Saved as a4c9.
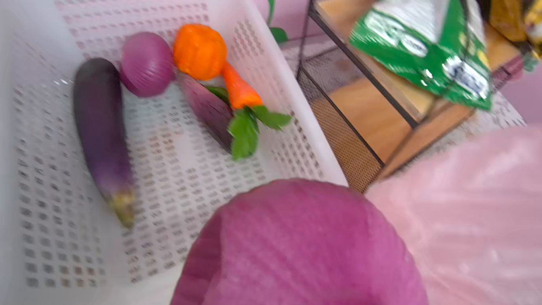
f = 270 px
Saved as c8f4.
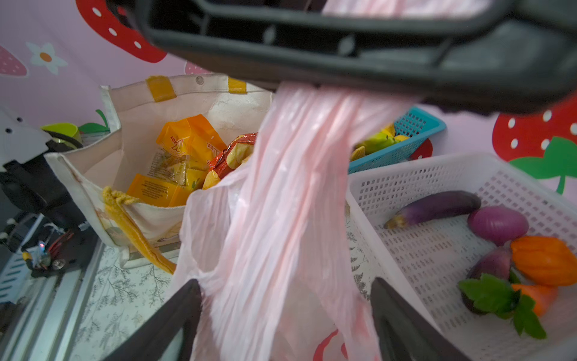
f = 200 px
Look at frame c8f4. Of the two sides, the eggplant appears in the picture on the right.
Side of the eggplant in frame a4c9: left.
